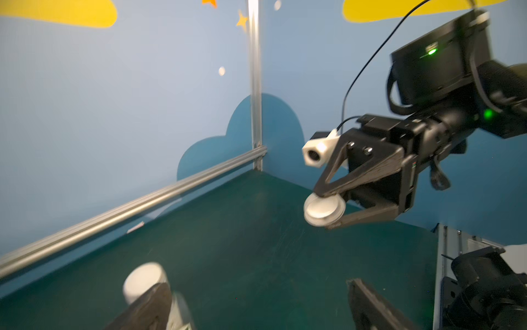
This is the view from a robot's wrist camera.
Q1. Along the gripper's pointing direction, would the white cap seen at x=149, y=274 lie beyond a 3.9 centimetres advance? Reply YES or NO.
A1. YES

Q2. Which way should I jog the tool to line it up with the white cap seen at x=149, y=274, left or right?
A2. left

